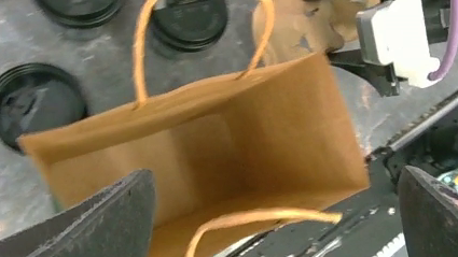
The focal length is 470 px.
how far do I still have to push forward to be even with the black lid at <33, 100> Around 23.9cm
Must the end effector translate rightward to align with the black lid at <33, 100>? No
